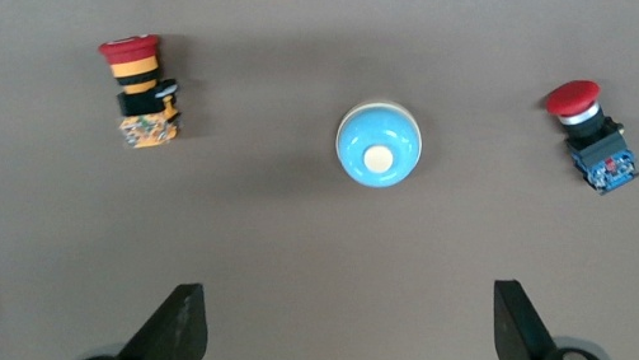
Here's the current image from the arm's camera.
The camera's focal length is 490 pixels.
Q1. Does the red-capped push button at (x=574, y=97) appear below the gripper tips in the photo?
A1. no

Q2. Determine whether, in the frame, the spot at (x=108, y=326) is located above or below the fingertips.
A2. below

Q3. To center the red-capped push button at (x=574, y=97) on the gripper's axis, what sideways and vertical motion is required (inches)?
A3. right: 5.8 inches / up: 1.9 inches

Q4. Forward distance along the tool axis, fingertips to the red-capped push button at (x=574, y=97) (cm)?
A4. ~18.2 centimetres

